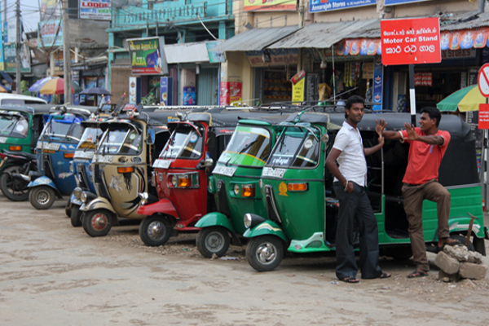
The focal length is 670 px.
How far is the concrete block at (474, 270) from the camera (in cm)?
734.4
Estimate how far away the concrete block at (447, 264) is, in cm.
732.8
